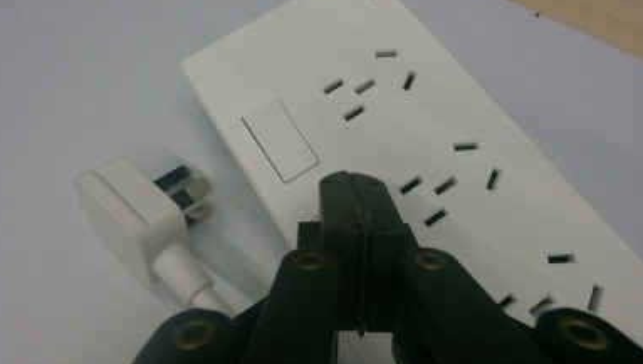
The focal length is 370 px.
Query: How far are the white power strip at (432, 150) and the spot at pixel (220, 7) from each other? Use a full sentence.
Result: A straight line from the white power strip at (432, 150) to the spot at pixel (220, 7) would be 12.6 cm long.
Query: Is it the case that the spot at pixel (9, 44) is closer to the camera than the white power strip at (432, 150)? Answer yes or no.
Result: no
Query: Determine the additional camera distance of the spot at pixel (220, 7) over the spot at pixel (504, 275). Use a full sentence.
Result: Behind the spot at pixel (504, 275), at a greater camera distance, sits the spot at pixel (220, 7), by 6.8 cm.
Query: Tell me the distance from the viewpoint to the spot at pixel (198, 317). Use a full sentence.
Result: From the viewpoint of this photo, the spot at pixel (198, 317) is 6.0 cm away.
Query: Estimate the camera's range to the spot at pixel (449, 15). Use a full sentence.
Result: The distance between the lens and the spot at pixel (449, 15) is 16.9 cm.
Query: Report the depth value at the spot at pixel (187, 176). Use a full sentence.
Result: From where the picture was taken, the spot at pixel (187, 176) is about 13.9 cm away.
